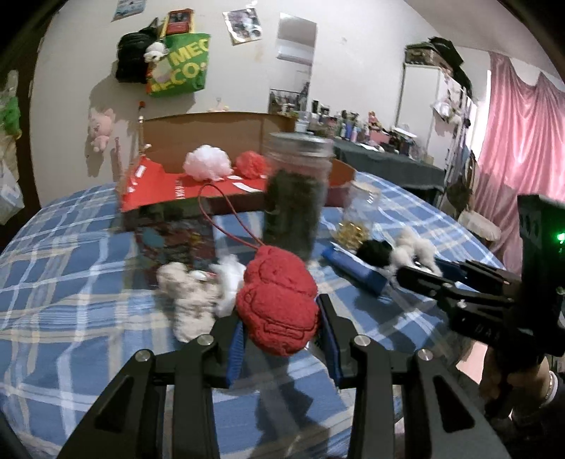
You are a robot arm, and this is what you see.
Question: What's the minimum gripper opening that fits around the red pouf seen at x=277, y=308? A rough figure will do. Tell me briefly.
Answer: My estimate is 4 cm.

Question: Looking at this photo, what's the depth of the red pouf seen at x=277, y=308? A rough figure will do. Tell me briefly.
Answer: Estimated at 9 cm.

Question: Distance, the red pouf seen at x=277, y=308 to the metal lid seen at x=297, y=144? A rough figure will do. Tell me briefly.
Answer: My estimate is 12 cm.

